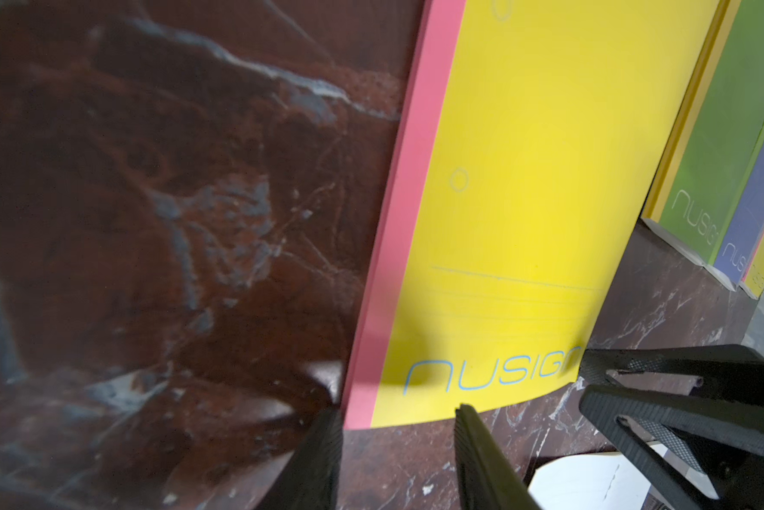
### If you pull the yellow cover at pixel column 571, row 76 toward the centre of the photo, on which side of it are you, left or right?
left

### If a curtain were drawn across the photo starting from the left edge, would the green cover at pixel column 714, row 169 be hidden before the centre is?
no

